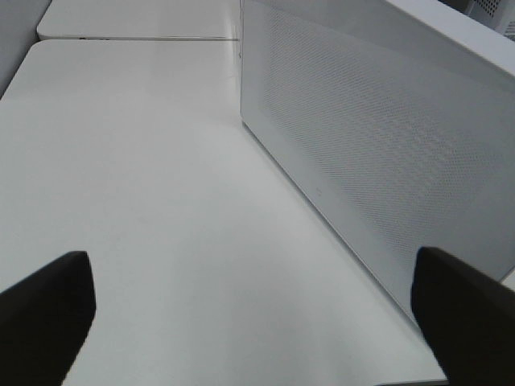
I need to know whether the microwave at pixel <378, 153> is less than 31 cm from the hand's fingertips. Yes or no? Yes
